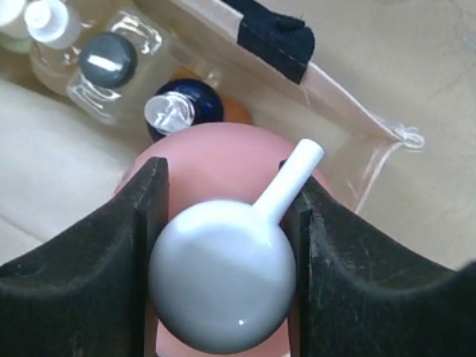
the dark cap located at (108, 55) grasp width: 0.035 m.
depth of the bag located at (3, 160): 0.348 m.
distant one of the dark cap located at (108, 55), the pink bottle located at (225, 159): The dark cap.
